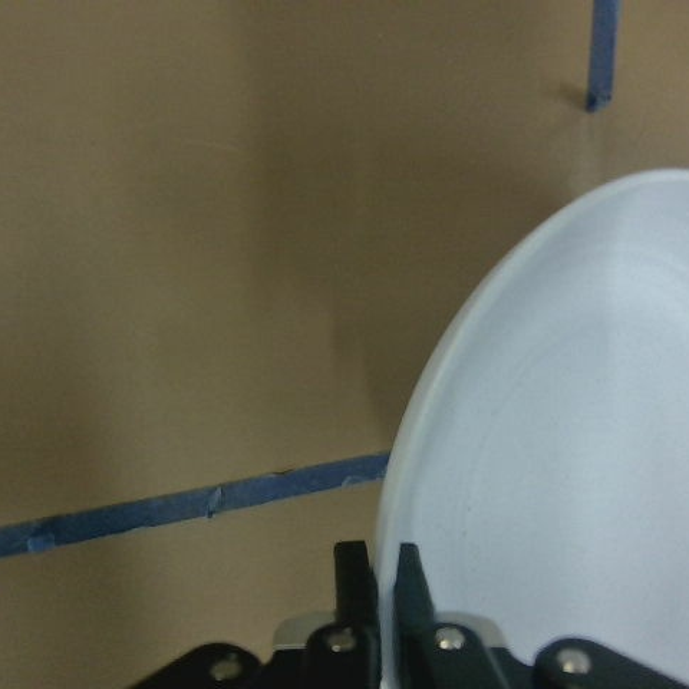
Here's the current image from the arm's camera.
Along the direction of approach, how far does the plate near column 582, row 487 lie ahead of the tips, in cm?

About 3.5 centimeters along the axis.

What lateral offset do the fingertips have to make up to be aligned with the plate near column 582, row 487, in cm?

It's 6.3 centimeters to the right.

